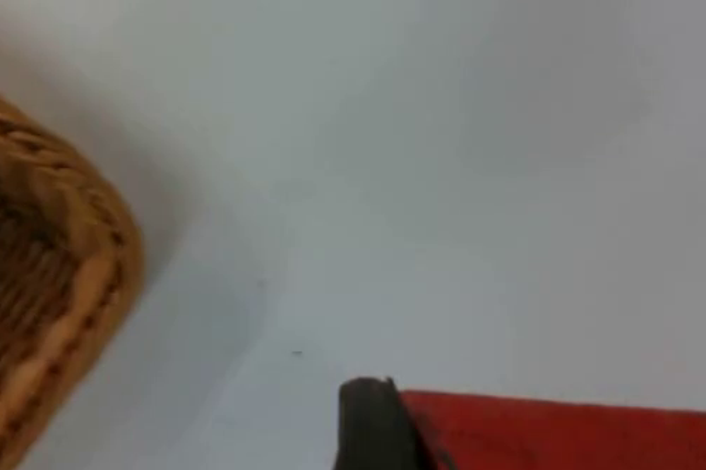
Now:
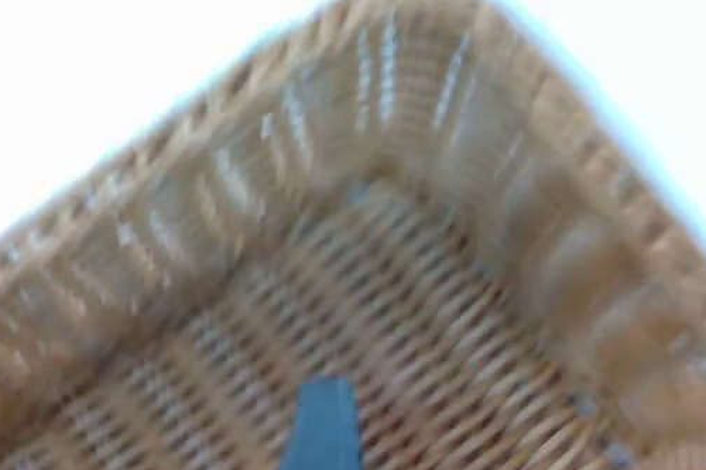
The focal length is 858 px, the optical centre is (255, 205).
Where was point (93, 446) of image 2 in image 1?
out of view
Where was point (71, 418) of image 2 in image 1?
out of view
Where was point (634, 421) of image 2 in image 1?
[54, 215]
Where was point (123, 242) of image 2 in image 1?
out of view
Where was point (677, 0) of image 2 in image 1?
out of view
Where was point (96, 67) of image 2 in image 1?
out of view
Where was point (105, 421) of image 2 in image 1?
out of view
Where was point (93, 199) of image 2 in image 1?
out of view
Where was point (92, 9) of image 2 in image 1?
out of view
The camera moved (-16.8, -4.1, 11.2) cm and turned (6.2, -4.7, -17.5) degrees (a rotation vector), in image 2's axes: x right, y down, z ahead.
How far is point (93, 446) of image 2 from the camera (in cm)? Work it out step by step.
Same point in image 1: out of view, so can't triangulate
Depth by eye ≈ 27.3 cm
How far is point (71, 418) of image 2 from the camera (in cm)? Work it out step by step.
Same point in image 1: out of view, so can't triangulate
Depth by eye ≈ 27.6 cm
